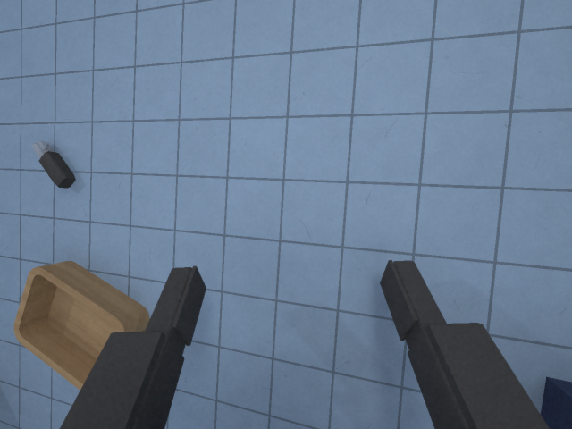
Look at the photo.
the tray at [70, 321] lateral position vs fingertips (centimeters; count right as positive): -20.8
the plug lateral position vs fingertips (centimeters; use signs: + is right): -21.0
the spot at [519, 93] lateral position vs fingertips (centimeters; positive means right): 13.4
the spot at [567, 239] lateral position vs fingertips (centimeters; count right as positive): 15.8
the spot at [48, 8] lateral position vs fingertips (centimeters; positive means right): -22.4
